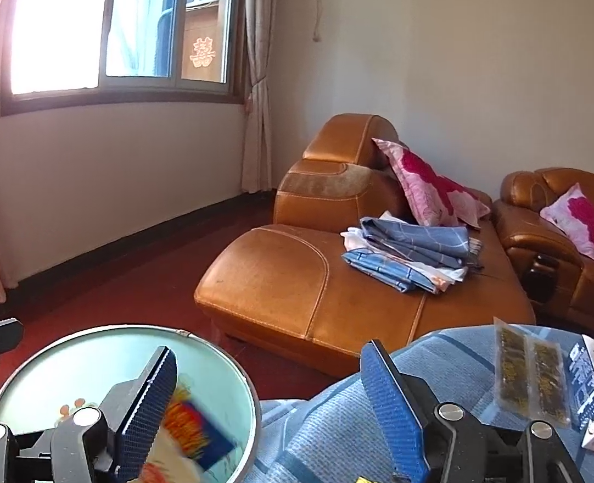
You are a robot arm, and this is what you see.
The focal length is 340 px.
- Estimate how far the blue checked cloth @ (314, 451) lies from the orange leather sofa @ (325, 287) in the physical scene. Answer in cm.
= 67.6
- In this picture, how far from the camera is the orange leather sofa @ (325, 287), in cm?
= 84.6
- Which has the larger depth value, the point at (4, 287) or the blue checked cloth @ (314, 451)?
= point at (4, 287)
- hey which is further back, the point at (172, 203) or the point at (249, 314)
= point at (172, 203)
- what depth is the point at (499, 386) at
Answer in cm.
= 23.1
